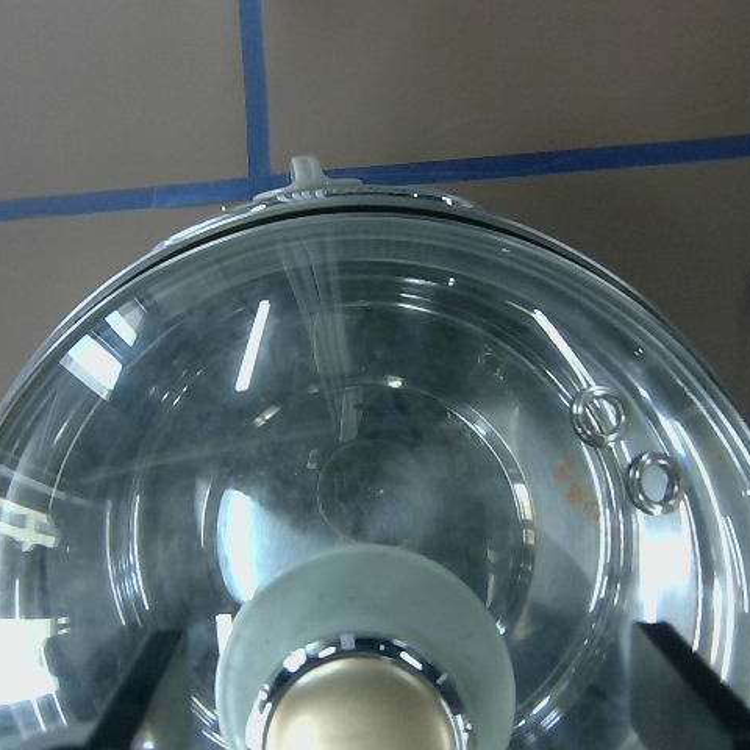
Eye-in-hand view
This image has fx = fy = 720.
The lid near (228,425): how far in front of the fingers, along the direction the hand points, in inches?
2.5 inches or so.
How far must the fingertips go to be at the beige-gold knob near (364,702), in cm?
2.1 centimetres from the fingertips.
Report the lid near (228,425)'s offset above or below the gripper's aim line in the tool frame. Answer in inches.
Go 1.5 inches up.
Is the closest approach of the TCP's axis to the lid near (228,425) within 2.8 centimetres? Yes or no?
No.
